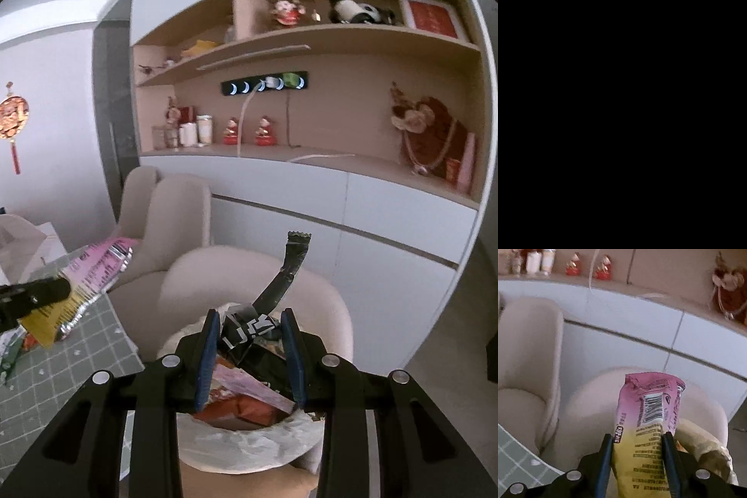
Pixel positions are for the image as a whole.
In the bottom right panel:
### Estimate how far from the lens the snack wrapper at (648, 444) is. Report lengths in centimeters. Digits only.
10.7

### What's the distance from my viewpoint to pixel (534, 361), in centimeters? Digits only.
78.7

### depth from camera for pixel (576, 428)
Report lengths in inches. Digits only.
14.3

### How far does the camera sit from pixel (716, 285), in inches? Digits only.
32.9

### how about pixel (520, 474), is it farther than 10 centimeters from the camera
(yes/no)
Yes

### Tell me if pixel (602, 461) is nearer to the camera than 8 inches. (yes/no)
Yes

